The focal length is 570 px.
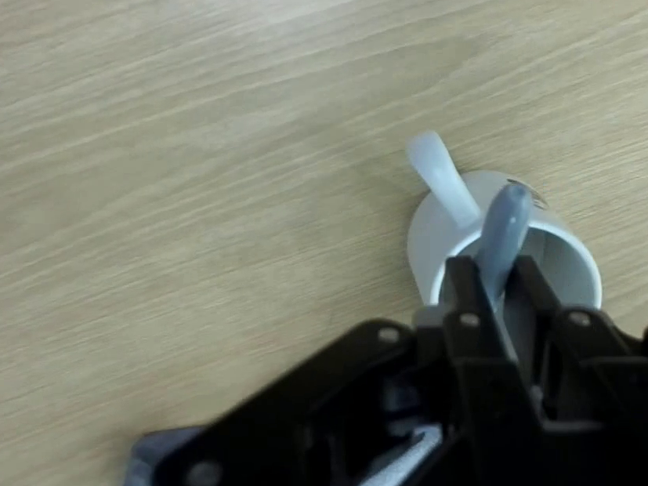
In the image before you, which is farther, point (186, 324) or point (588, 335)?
point (186, 324)

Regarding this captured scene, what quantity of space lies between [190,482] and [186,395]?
0.359 metres

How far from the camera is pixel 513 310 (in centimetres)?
15.2

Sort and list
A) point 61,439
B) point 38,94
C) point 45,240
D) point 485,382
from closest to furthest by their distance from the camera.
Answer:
point 485,382 → point 38,94 → point 45,240 → point 61,439

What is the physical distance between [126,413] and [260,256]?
157 millimetres

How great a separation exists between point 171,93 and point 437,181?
0.197 m

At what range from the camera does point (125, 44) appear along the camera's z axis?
14.10 inches

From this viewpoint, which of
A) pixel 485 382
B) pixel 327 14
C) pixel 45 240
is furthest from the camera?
pixel 45 240

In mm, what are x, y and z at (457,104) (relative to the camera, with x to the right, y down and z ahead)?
(84, -87, 354)

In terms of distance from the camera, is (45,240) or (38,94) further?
(45,240)

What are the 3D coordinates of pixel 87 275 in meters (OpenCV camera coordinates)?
(-0.157, 0.022, 0.404)

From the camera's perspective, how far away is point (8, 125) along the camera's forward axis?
0.378 meters

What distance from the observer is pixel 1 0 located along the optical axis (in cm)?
35.6

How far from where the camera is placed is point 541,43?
1.115ft

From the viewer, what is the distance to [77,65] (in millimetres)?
364

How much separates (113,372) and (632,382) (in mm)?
393

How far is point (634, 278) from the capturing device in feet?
1.246

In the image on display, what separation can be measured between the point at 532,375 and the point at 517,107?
0.844 feet

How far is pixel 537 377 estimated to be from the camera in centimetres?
13.2

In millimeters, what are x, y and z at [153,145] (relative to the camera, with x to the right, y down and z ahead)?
(-107, -62, 375)

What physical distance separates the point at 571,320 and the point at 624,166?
0.284 meters

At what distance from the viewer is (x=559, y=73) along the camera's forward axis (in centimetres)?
34.4
